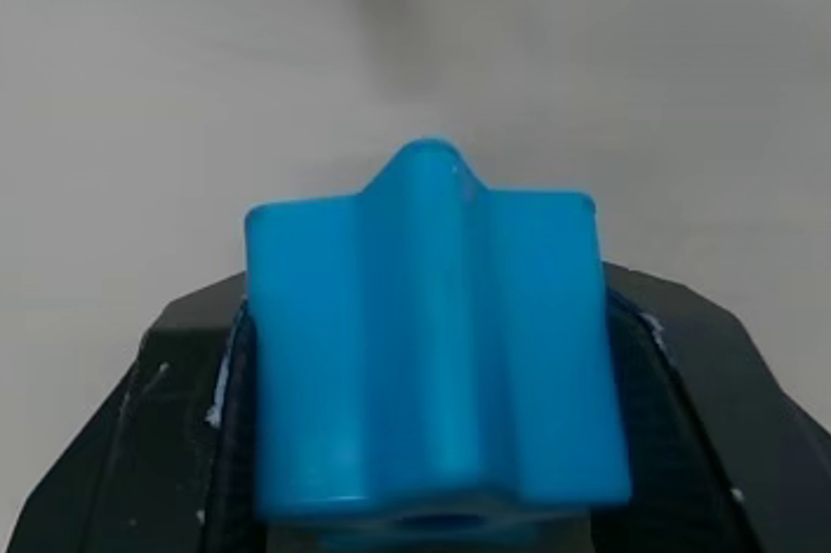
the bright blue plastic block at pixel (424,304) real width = 3.0 cm
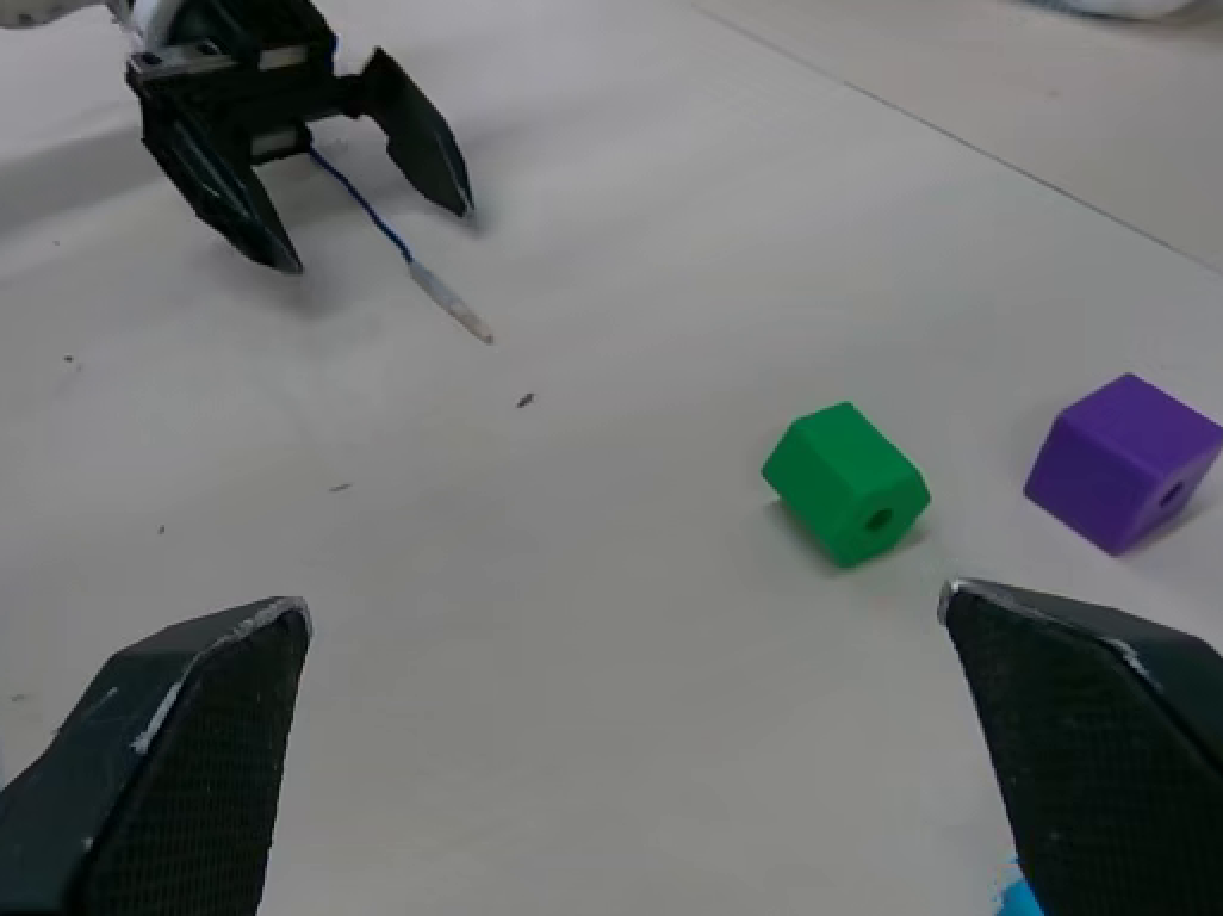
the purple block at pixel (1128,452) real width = 3.9 cm
